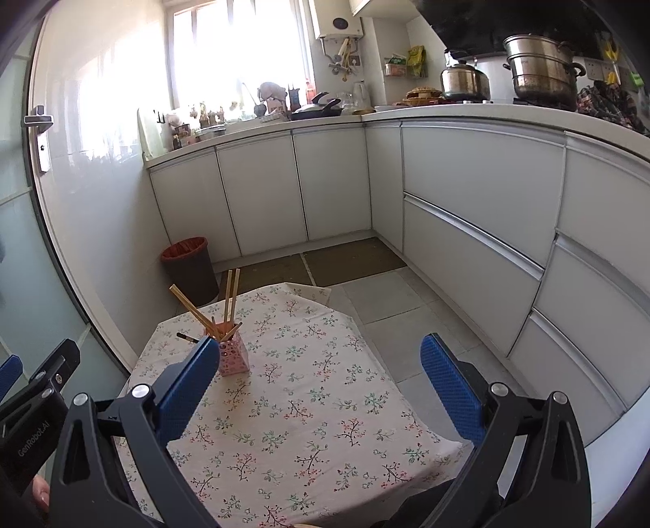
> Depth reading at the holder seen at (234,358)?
Roughly 490 mm
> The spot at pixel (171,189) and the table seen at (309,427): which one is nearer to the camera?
The table seen at (309,427)
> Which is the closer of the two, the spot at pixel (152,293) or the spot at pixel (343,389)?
The spot at pixel (343,389)
